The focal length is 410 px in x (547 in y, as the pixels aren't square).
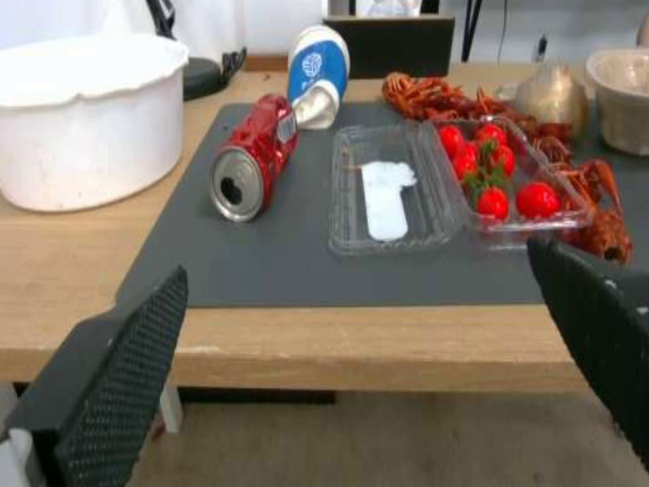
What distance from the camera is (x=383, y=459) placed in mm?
1102

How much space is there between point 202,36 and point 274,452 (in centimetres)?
79.8

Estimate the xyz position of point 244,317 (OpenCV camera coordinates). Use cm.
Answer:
(-5.6, 3.9, 28.8)

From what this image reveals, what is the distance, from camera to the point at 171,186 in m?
0.436

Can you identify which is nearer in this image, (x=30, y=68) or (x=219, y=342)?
(x=219, y=342)

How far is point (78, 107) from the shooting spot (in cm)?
34.7

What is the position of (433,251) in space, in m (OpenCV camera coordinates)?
(0.089, 0.005, 0.341)

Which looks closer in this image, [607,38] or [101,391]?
[101,391]

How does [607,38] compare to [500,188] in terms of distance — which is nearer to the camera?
[500,188]

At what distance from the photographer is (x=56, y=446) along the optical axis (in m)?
0.067

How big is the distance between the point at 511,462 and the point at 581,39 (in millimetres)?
2589

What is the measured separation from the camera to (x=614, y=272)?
9.2cm

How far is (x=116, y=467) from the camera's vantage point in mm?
83

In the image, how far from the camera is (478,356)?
25.9cm

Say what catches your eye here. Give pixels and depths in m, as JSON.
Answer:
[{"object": "can", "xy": [253, 159], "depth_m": 0.358}]

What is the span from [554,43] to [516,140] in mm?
2893

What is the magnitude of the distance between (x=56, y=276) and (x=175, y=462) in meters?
0.887

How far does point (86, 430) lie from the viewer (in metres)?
0.073
